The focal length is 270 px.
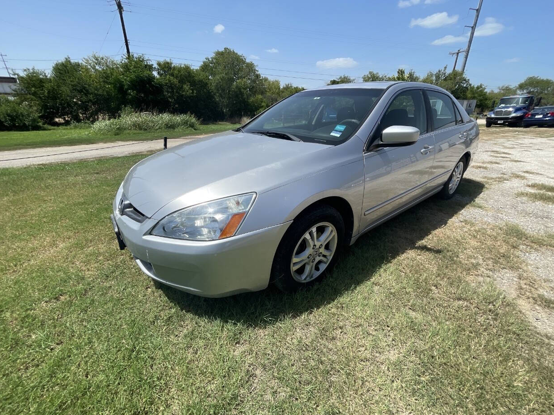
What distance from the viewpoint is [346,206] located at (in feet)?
7.40

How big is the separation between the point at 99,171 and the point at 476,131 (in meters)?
7.38

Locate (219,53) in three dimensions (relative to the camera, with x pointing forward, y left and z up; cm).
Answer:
(5158, 1092, 2931)

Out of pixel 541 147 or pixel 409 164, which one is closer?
pixel 409 164

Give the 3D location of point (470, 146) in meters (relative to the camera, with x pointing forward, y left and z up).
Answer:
(4.13, -2.96, 0.94)

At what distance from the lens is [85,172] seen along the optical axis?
587 centimetres

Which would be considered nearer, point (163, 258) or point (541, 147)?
point (163, 258)

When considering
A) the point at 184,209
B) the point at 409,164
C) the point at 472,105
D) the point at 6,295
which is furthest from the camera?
the point at 472,105

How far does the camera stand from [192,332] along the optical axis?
5.92ft

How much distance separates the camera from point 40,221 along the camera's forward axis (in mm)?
3351

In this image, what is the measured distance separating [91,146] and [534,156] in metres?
15.6

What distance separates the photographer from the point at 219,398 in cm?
142

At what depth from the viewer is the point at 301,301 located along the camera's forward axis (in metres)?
2.05

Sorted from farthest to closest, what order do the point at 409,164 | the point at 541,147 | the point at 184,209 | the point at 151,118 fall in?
the point at 151,118 > the point at 541,147 > the point at 409,164 > the point at 184,209

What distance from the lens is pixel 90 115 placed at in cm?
2560

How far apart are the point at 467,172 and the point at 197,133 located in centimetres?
1415

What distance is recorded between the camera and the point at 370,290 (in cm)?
218

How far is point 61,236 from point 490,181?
272 inches

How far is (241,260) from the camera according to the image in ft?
5.55

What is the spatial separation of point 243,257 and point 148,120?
59.2ft

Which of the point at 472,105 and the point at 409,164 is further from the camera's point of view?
the point at 472,105

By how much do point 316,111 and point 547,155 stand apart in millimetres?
9361

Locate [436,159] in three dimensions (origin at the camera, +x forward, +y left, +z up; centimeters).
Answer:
(324, -192, 58)
